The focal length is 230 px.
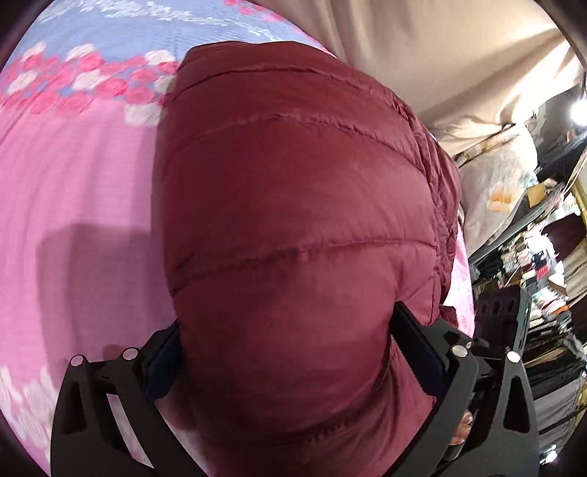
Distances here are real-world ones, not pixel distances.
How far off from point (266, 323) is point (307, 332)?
0.046ft

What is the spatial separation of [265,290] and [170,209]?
5.7cm

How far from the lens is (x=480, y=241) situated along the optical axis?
61.0cm

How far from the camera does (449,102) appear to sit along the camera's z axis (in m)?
0.488

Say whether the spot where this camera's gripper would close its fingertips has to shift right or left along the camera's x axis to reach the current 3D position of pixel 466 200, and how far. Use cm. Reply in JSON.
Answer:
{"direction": "right", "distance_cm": 61.8}

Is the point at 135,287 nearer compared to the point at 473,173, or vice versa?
the point at 135,287

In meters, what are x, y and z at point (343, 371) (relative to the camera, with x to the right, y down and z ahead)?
(0.019, 0.050, 0.074)

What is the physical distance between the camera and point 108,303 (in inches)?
3.42

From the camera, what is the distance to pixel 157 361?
0.061m

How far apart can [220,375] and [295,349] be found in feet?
0.102

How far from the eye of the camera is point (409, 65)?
1.286 ft

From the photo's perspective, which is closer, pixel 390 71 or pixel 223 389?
pixel 223 389

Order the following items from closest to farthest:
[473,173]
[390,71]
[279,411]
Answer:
[279,411] < [390,71] < [473,173]

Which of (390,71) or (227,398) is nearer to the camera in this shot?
(227,398)

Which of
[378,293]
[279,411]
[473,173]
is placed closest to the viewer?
[279,411]

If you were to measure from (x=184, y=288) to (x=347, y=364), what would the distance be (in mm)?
70

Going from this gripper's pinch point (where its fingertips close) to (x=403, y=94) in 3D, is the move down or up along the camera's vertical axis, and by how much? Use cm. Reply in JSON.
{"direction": "up", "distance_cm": 46.5}

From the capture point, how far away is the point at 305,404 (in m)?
0.067

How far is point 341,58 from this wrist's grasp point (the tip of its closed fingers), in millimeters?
553

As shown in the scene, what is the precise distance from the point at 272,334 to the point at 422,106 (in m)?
0.782

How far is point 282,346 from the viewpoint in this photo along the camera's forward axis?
68 millimetres

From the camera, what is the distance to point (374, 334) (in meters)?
0.085

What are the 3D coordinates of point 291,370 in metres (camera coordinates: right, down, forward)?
(-0.001, 0.044, 0.068)

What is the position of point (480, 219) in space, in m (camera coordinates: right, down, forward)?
(0.659, -0.074, 0.588)

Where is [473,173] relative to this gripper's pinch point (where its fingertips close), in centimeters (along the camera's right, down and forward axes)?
(64.1, -27.6, 45.6)

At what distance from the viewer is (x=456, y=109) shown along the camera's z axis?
487 mm
